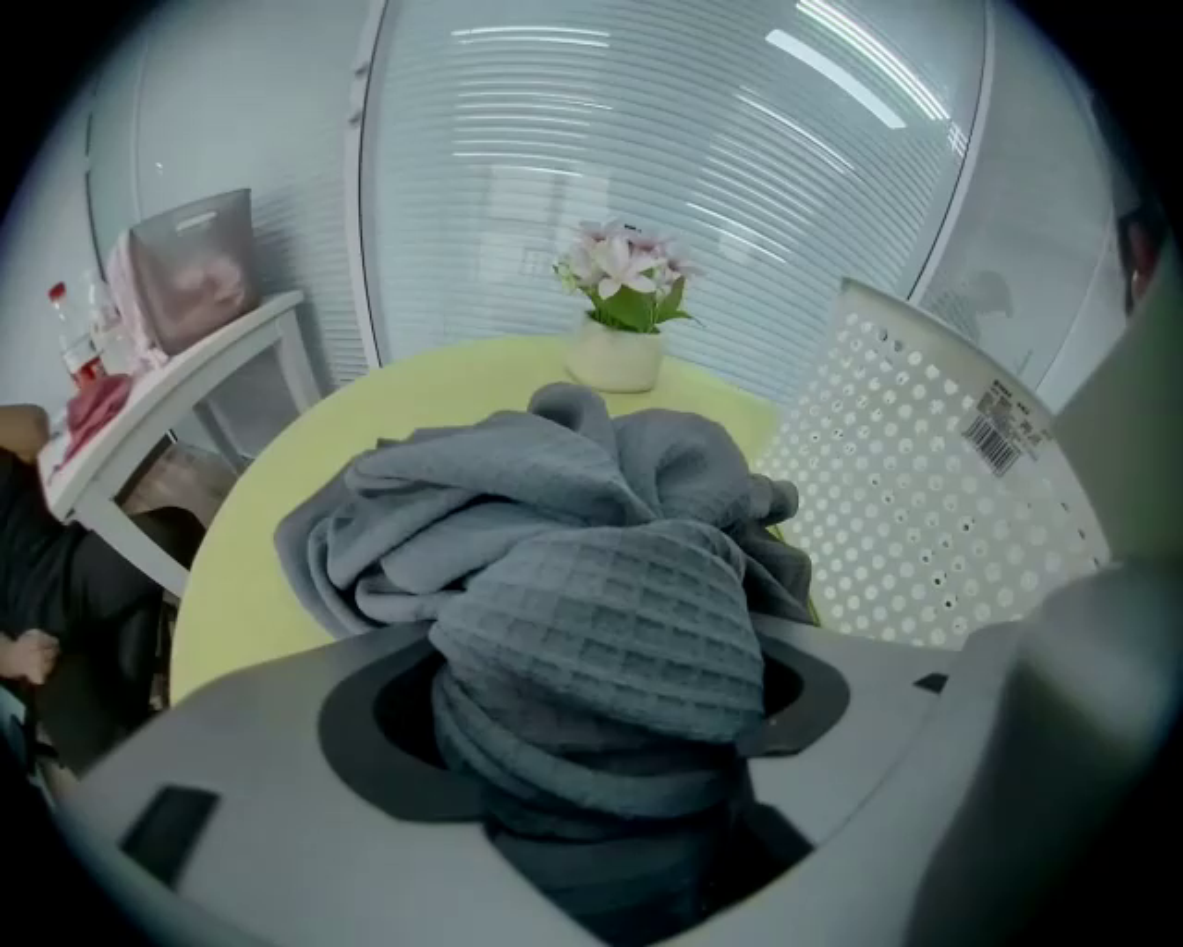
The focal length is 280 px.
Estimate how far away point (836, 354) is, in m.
0.180
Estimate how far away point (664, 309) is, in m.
0.306
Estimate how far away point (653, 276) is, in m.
0.241
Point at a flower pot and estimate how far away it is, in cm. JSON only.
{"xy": [616, 350], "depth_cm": 30.8}
